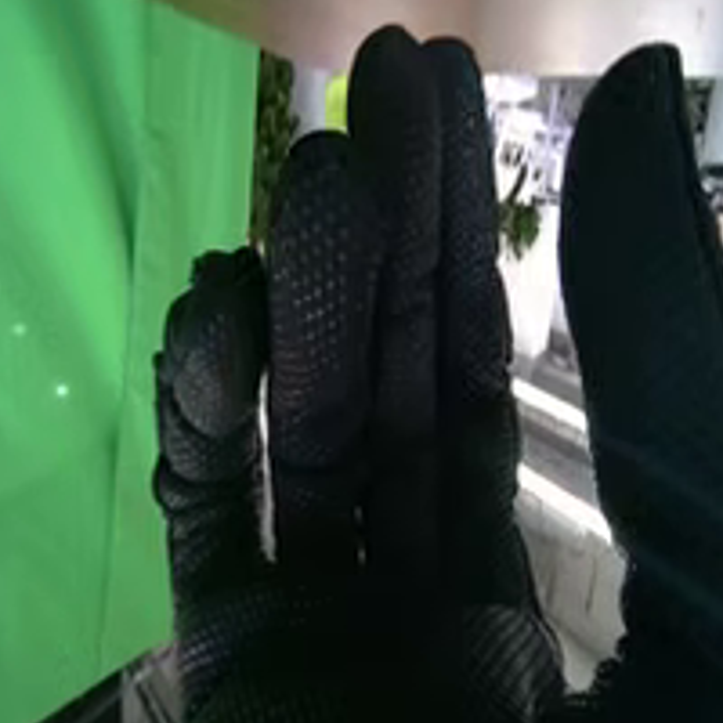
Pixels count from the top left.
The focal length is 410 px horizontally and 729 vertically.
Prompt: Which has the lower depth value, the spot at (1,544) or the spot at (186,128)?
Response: The spot at (1,544), by the look of it.

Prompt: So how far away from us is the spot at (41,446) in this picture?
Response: Its depth is about 101.1 centimeters.

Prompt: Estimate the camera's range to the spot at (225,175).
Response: That's 136.1 centimeters.

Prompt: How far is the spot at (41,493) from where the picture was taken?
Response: It's 102.6 centimeters away.

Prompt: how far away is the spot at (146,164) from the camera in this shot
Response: Its depth is about 112.3 centimeters.

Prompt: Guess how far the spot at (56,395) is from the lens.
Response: I'd estimate 102.4 centimeters.

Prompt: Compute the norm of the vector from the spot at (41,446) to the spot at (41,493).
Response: They're about 7.2 centimeters apart.

